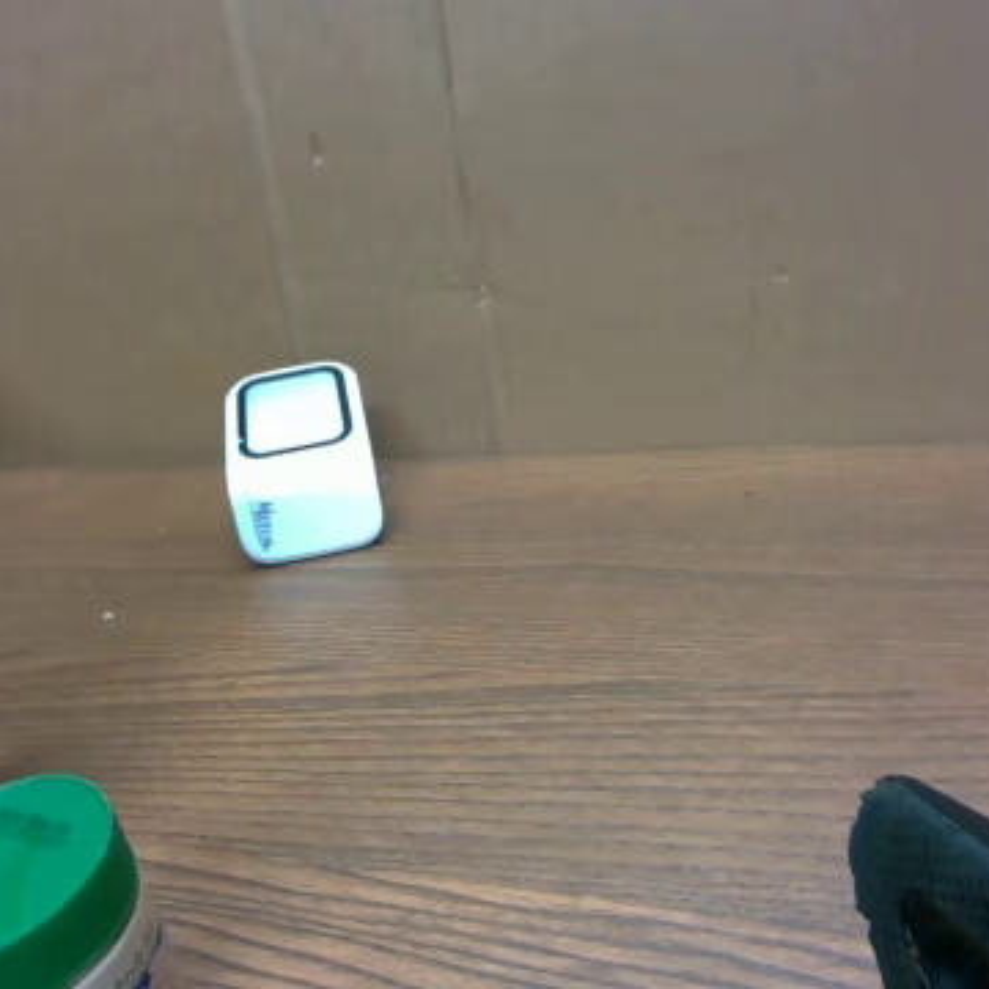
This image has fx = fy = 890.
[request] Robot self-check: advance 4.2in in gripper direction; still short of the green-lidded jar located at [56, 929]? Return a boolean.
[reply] False
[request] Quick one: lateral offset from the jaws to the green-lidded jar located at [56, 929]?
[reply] 9cm left
